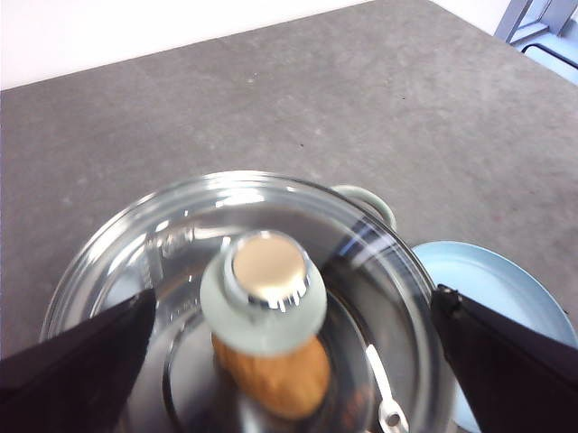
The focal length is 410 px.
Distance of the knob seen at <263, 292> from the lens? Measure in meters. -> 0.208 meters
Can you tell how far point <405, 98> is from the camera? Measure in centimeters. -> 68.8 centimeters
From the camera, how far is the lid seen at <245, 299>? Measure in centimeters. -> 21.0 centimeters
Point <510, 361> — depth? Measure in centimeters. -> 9.4 centimeters
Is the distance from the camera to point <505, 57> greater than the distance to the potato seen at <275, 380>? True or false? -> true
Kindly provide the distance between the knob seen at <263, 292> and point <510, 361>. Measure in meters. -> 0.132 meters
